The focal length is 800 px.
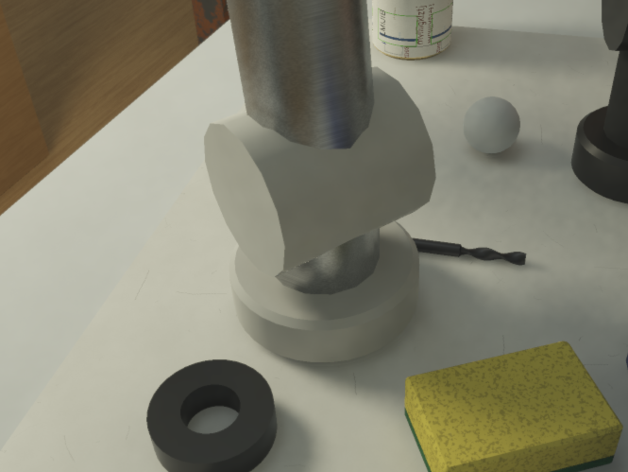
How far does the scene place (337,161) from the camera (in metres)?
0.402

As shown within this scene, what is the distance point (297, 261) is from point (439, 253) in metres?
0.145

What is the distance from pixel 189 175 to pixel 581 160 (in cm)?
29.3

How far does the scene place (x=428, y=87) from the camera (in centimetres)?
69.8

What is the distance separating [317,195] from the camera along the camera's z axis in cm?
39.8

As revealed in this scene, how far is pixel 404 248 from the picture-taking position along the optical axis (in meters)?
0.488

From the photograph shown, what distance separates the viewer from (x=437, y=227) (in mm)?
555

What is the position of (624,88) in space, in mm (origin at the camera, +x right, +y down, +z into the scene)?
(207, -98, 533)

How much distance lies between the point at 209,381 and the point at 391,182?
147 millimetres

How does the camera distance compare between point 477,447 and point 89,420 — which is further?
point 89,420

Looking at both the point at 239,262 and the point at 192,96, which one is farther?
the point at 192,96

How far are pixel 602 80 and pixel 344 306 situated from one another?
14.74 inches

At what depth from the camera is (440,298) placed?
503 mm

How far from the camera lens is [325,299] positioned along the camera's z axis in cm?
45.8

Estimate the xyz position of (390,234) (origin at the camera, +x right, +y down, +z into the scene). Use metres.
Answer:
(0.048, -0.001, 0.499)

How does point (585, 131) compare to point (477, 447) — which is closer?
point (477, 447)

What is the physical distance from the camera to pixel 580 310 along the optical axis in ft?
1.601
